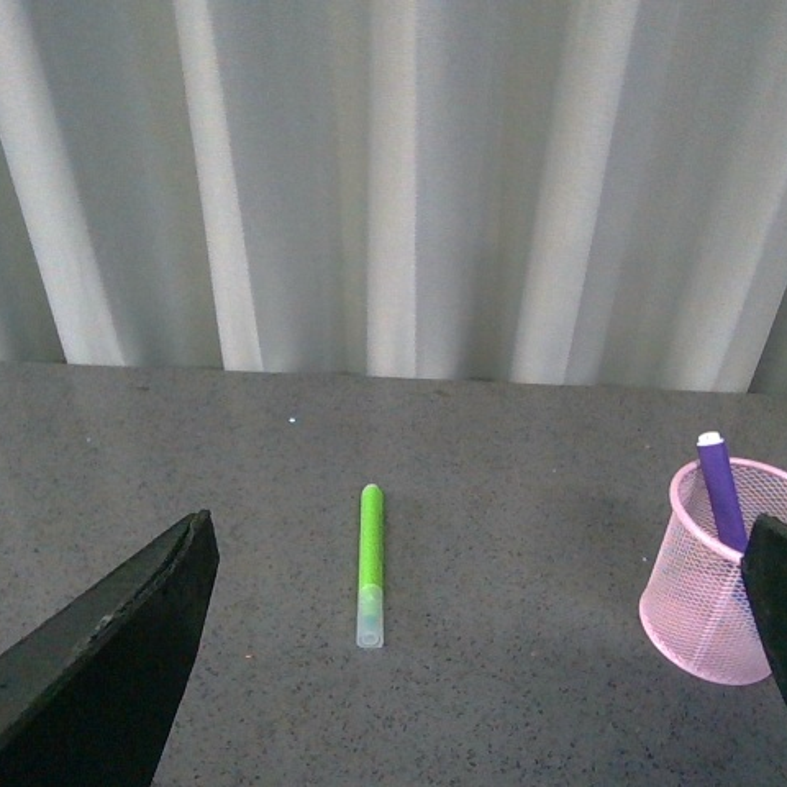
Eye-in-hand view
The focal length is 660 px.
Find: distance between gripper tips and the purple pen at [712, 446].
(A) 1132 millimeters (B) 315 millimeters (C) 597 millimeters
(B)
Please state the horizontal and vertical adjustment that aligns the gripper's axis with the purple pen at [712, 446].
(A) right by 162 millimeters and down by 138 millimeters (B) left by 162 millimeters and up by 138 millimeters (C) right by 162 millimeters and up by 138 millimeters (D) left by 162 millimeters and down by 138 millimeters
(A)
